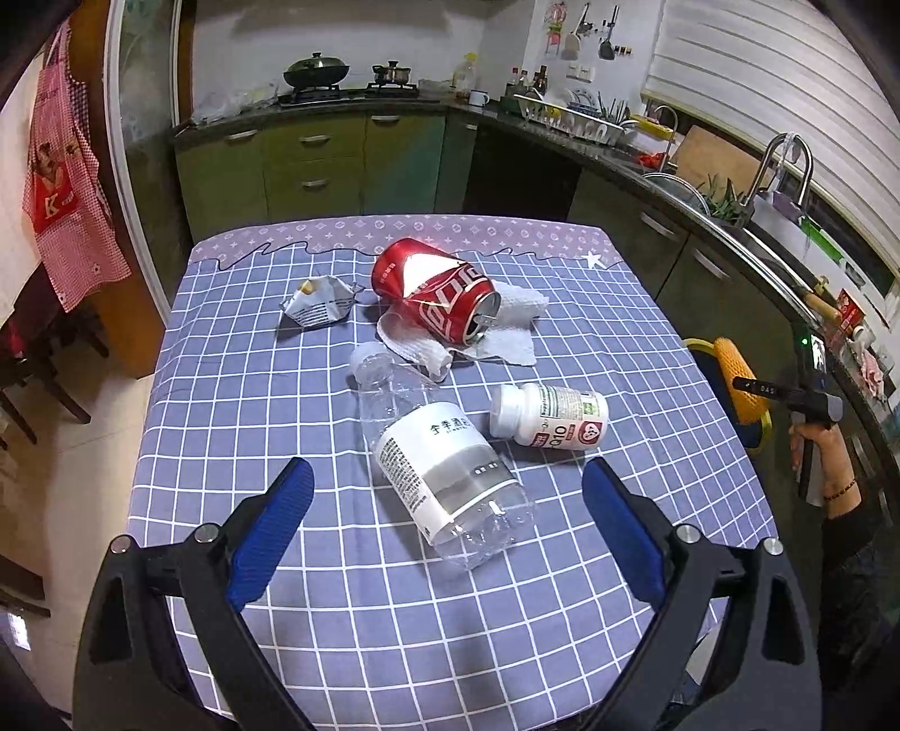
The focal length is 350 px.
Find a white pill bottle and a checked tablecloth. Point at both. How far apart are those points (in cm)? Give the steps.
White pill bottle: pixel (549, 416), depth: about 23.2 cm
Checked tablecloth: pixel (282, 394), depth: about 26.3 cm
Difference across the image: about 20.7 cm
Depth difference = 26.3 - 23.2 = 3.1 cm
Straight-line distance = sqrt(difference across the image^2 + depth difference^2) = sqrt(20.7^2 + 3.1^2) = 20.9 cm
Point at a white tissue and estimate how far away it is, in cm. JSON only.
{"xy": [515, 332], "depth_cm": 34.5}
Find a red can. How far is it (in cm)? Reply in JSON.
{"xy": [436, 296], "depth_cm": 28.2}
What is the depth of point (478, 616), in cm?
17.3
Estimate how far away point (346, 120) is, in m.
1.189
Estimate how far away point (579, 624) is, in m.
0.170
